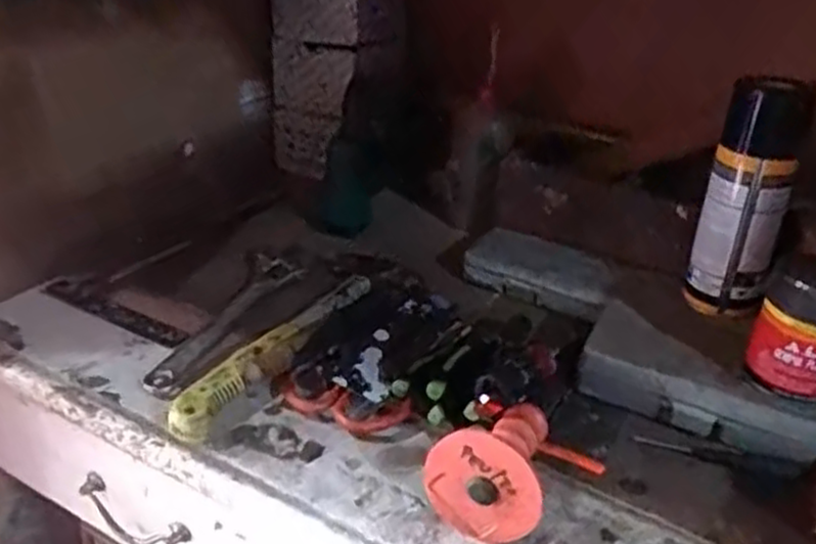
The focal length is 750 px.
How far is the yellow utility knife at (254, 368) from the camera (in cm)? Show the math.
Edge pixels: (173, 436), (357, 276)
True size across the view ≈ 20.0 cm
Size in pixels = sqrt((357 - 173)^2 + (436 - 276)^2) = 244 px
Depth = focal length * true size / size in pixels = 750 * 20.0 / 244 = 61.5 cm
